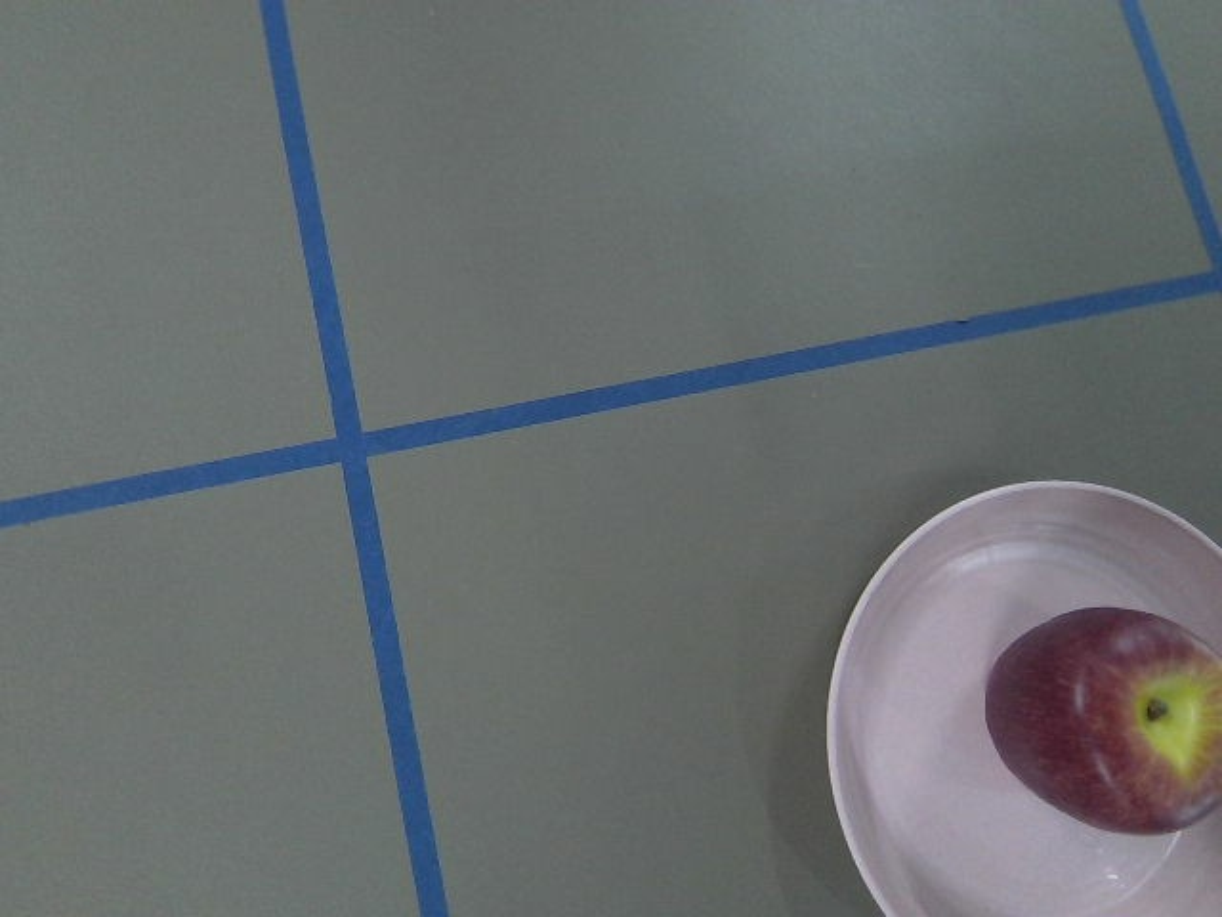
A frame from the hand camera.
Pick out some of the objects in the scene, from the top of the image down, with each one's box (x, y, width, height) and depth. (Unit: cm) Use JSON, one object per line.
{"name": "pink bowl", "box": [829, 481, 393, 436], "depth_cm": 34.2}
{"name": "red apple", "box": [985, 608, 237, 227], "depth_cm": 29.0}

